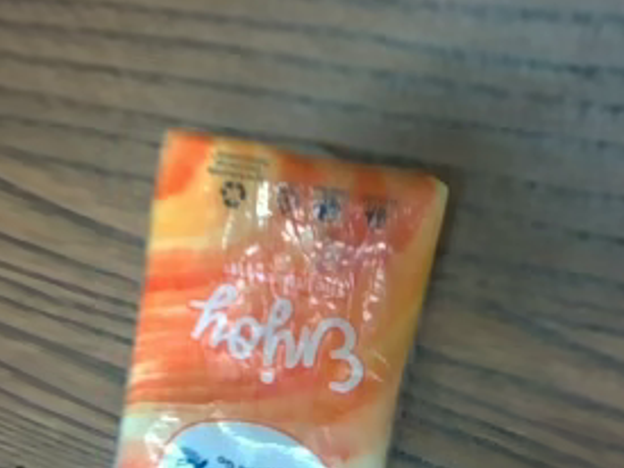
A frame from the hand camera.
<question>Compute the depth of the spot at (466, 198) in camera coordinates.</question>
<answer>Maybe 0.151 m.</answer>
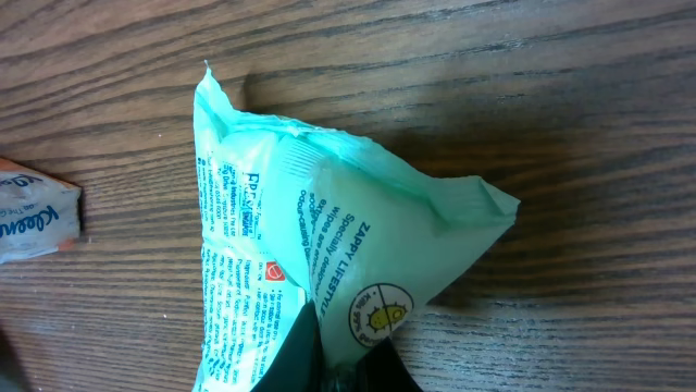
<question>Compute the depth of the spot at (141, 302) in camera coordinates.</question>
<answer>Maybe 0.144 m.</answer>
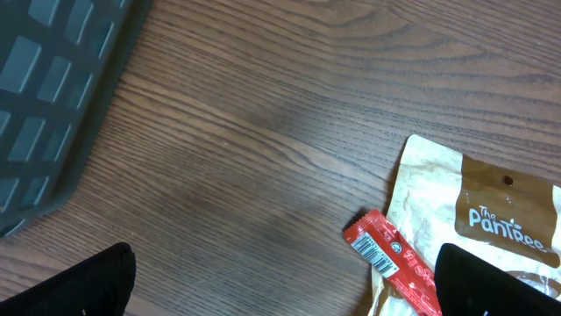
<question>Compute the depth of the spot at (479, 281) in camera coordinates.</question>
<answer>Maybe 0.072 m.</answer>
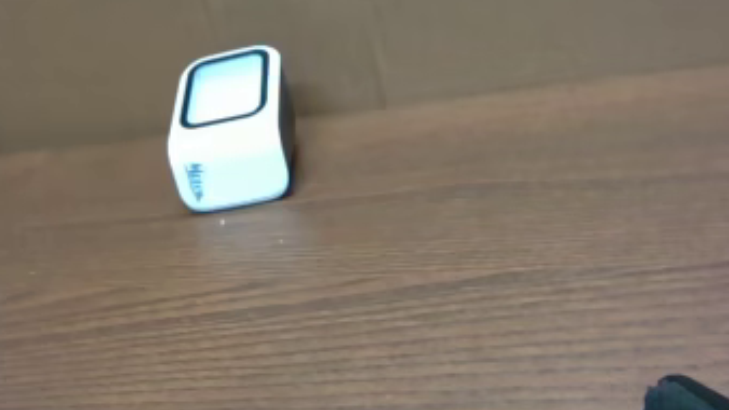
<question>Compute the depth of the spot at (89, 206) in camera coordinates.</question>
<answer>Maybe 0.602 m.</answer>
